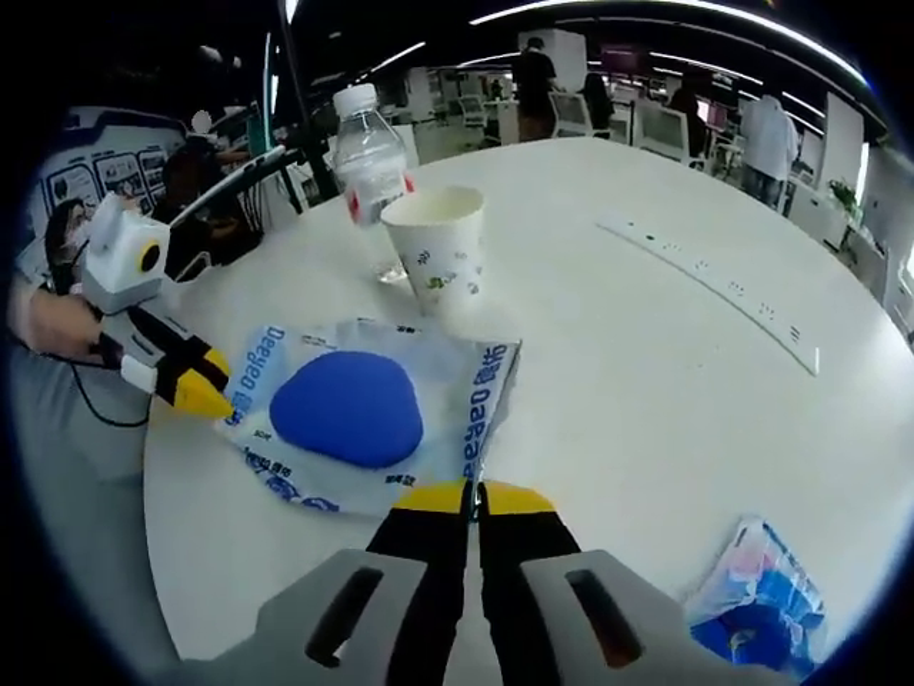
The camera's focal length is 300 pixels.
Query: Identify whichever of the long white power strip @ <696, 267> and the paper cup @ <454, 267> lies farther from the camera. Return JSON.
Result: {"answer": "long white power strip"}
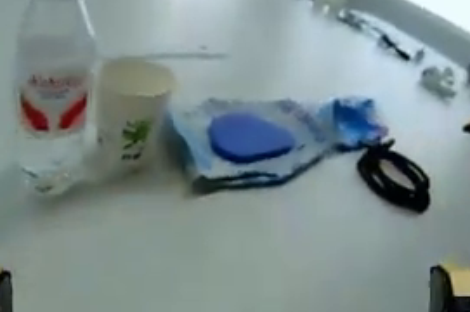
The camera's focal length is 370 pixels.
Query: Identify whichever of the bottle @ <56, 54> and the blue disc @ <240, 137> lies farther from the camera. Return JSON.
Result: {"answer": "blue disc"}
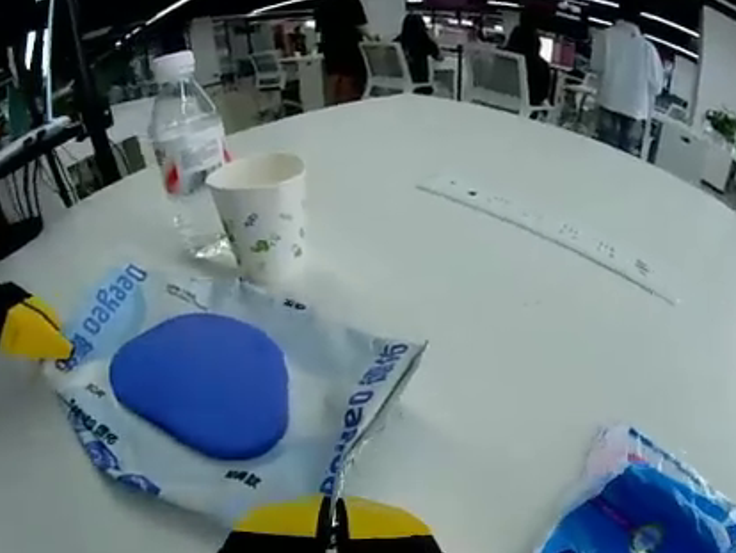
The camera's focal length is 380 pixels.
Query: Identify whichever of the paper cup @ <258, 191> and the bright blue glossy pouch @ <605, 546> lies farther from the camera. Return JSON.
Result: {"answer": "paper cup"}
